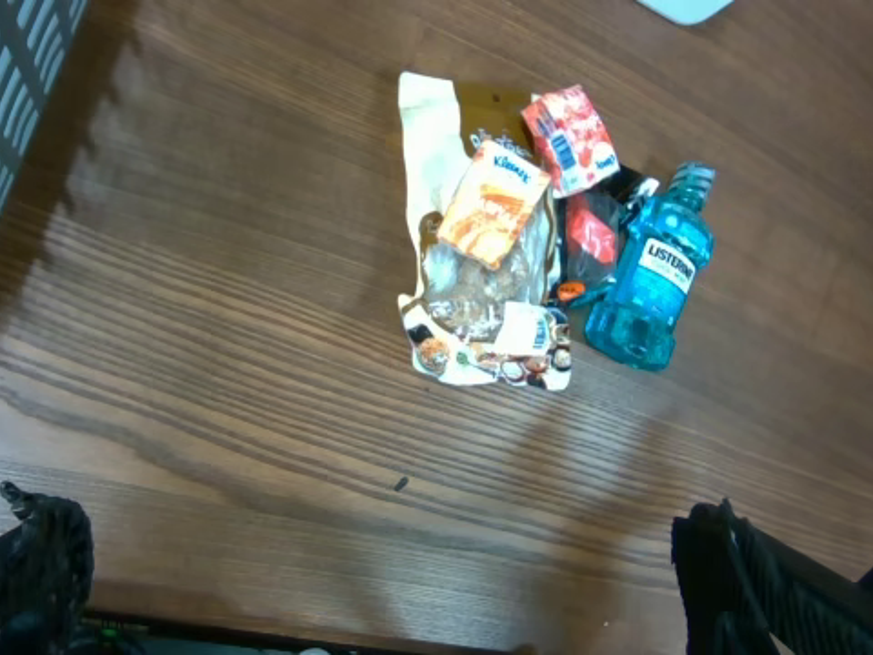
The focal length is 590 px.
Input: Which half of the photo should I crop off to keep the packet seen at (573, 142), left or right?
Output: left
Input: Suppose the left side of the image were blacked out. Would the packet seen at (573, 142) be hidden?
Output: no
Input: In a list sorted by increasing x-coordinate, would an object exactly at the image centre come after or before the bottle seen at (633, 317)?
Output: before
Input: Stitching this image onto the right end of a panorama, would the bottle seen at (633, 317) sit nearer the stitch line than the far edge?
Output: no
